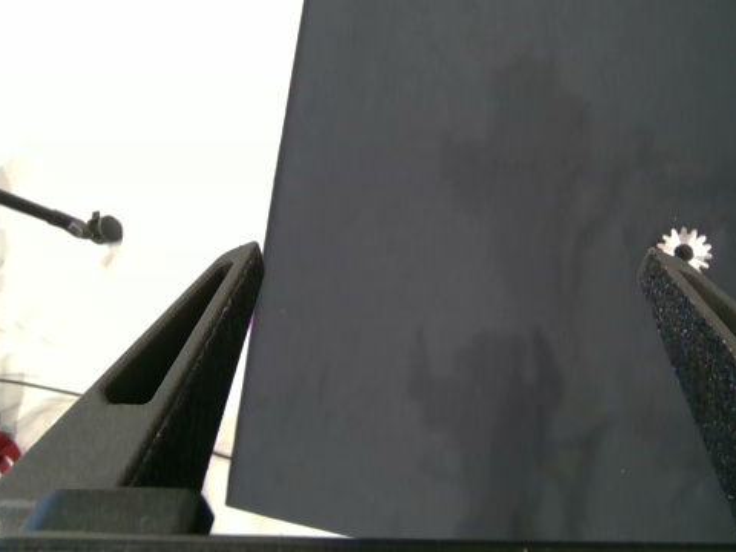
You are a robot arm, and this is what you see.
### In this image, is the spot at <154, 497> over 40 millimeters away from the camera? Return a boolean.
true

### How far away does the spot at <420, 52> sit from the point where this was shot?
approximately 48.2 centimeters

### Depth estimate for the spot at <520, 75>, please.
approximately 45.4 centimeters

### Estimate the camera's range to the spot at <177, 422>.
approximately 8.0 centimeters

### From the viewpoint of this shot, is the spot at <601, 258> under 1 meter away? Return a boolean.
true

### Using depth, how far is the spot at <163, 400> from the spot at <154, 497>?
approximately 1.7 centimeters

